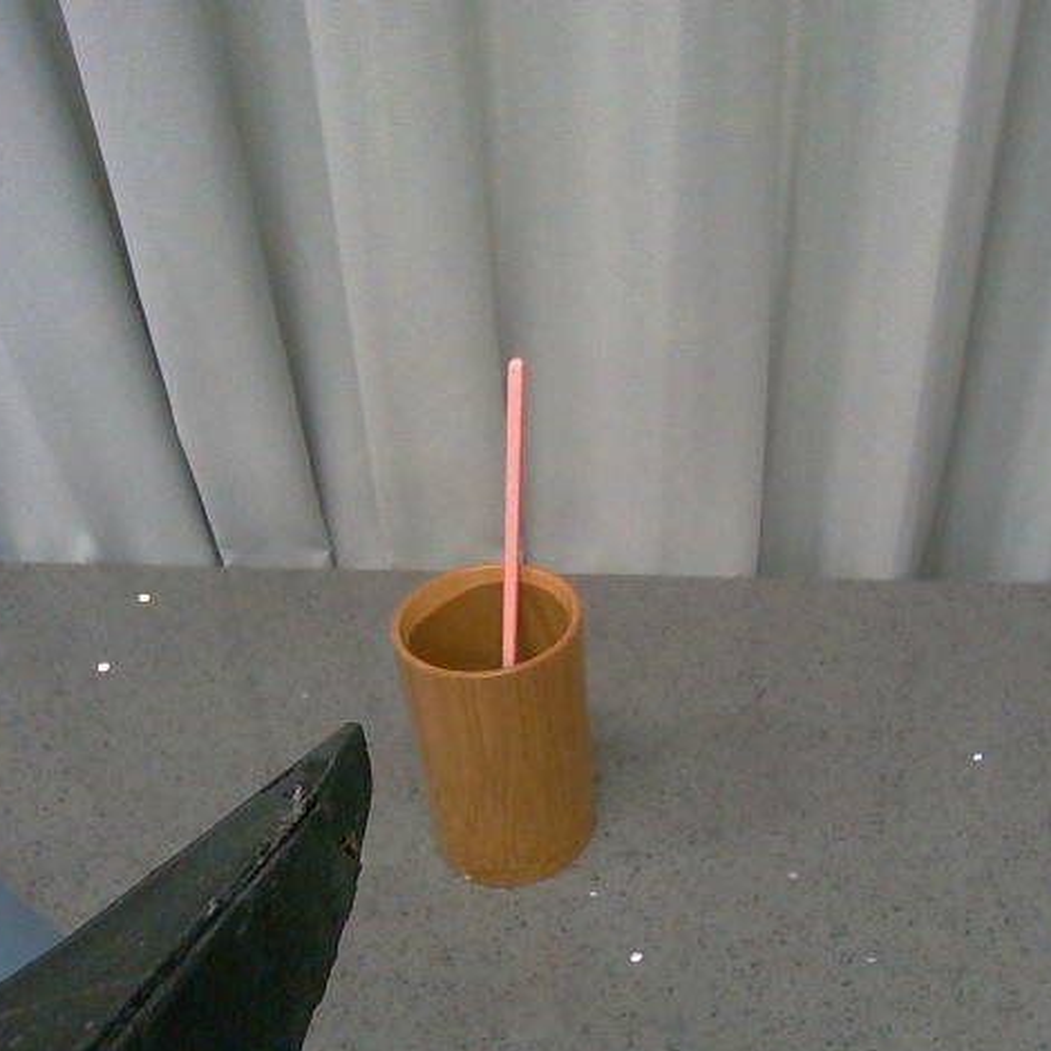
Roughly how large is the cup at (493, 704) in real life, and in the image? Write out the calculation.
Actual span ≈ 14.8 cm
Edges: (483, 567), (506, 883)
Span in pixels = √((506 - 483)² + (883 - 567)²) = 317 px
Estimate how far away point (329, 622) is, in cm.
60.0
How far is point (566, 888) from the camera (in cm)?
41.9
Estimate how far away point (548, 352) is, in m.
0.591
